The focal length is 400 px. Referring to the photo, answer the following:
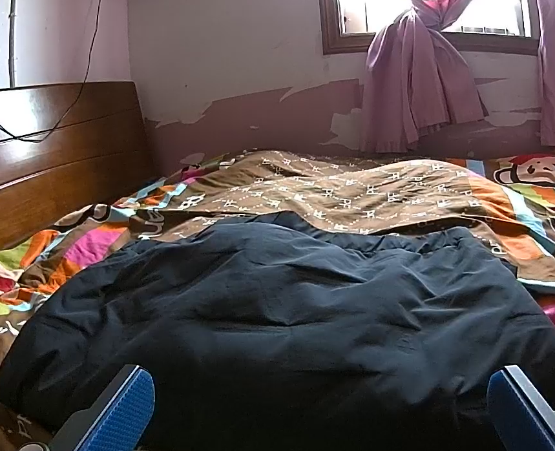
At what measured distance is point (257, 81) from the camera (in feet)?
5.411

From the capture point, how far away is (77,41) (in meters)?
1.390

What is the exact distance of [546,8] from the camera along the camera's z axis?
1.174 metres

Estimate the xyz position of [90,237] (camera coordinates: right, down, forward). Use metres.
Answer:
(-0.466, 0.023, 0.913)

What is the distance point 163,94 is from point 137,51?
28.2 cm

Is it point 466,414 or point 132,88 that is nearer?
point 466,414

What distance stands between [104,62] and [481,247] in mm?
1726

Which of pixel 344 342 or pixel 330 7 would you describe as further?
pixel 330 7

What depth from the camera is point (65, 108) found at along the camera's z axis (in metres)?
1.289

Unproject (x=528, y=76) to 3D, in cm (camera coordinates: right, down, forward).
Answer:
(99.6, -63.3, 130.6)

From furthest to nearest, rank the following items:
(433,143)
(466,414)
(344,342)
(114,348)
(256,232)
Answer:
(433,143) → (256,232) → (114,348) → (344,342) → (466,414)

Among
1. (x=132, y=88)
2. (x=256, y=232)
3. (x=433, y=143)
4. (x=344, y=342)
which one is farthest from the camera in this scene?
(x=132, y=88)

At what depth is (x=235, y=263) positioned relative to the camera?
355 mm

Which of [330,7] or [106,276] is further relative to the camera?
[330,7]

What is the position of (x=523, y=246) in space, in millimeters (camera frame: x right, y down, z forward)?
(369, 26, 519)

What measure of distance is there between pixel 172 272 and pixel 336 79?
4.531 feet

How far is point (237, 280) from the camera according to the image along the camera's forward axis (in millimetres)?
332

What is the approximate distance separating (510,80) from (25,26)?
6.194ft

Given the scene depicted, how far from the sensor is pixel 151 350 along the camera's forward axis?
0.936 feet

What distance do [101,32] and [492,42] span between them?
167.4 cm

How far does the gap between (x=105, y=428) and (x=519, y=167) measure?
1455 millimetres

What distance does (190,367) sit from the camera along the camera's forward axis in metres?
0.266

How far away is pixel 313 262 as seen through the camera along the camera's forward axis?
0.354 metres
